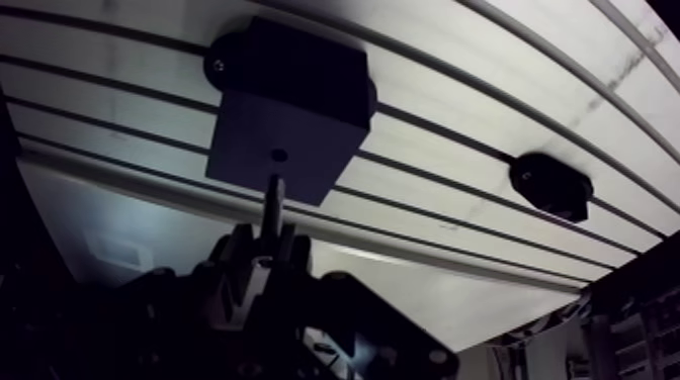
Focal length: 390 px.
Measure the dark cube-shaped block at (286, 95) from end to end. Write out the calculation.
Actual size ≈ 9.8 cm
Opposite edges: (262, 190), (303, 33)
Apparent size = √((303 - 262)² + (190 - 33)²) = 162 px
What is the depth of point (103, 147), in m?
0.307
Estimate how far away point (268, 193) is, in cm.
19.1
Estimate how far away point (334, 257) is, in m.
0.434
